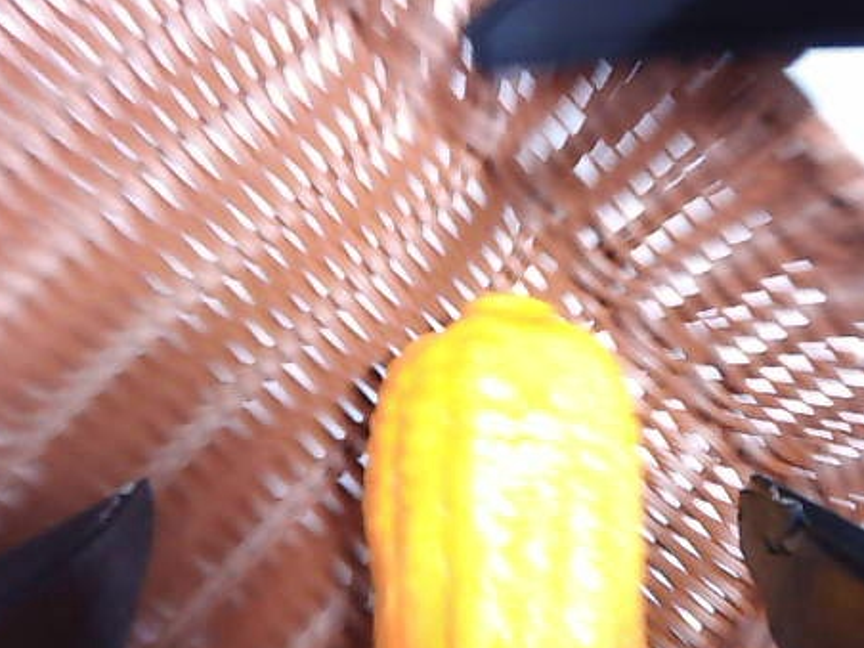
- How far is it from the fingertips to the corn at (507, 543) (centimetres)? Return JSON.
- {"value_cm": 1.4}
